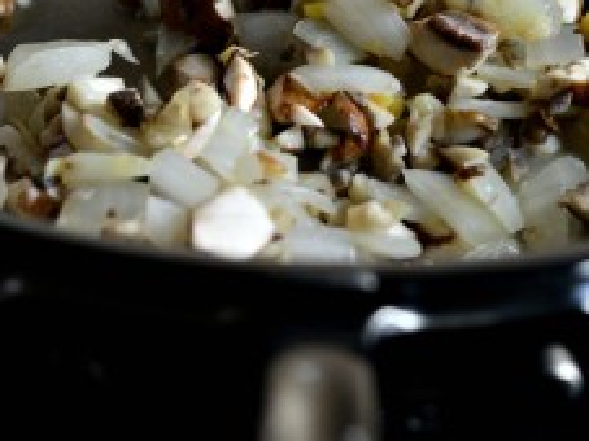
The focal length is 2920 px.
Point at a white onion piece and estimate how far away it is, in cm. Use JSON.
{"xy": [348, 79], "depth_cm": 49.6}
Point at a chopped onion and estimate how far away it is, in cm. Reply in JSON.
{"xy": [55, 63], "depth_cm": 50.7}
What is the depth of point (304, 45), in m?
0.504
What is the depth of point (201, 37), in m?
0.517
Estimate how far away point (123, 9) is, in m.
0.542
